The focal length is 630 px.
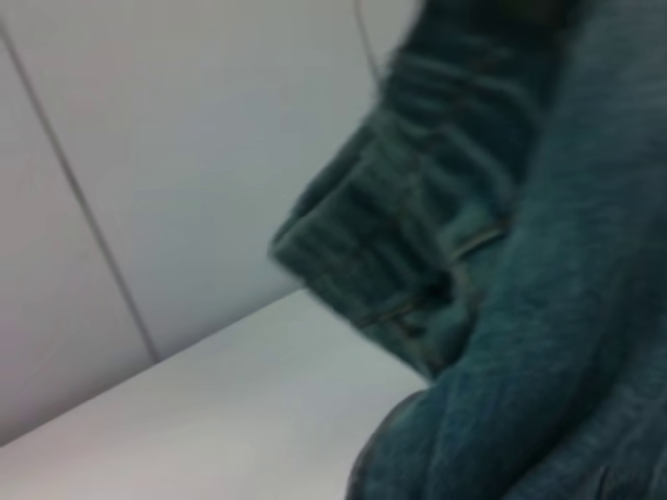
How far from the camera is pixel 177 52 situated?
0.62 m

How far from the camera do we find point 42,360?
599 millimetres

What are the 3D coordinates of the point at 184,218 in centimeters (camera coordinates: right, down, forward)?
(-16.0, -3.4, 65.1)

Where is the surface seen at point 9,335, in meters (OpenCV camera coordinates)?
(-0.300, 0.077, 0.579)

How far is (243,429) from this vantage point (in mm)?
488

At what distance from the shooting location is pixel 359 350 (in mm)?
558

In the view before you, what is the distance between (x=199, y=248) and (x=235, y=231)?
0.04m

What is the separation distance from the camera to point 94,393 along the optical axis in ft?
2.08

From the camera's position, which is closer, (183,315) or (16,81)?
(16,81)

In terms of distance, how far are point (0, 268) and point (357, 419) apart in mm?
348

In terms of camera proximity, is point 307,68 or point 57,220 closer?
point 57,220

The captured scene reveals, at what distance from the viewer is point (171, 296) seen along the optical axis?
659mm

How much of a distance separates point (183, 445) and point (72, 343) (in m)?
0.19

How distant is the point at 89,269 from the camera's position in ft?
1.99

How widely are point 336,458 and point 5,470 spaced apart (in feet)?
1.02

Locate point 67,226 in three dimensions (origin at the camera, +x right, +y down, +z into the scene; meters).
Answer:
(-0.252, -0.023, 0.588)

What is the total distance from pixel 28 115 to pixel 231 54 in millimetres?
206

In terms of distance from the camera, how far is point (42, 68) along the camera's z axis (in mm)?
555

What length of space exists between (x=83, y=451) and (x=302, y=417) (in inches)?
7.79

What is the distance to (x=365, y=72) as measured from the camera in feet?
2.45
